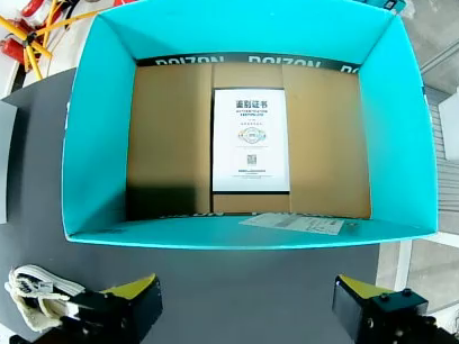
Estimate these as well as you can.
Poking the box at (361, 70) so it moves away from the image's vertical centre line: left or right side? left
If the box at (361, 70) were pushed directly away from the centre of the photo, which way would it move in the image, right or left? right
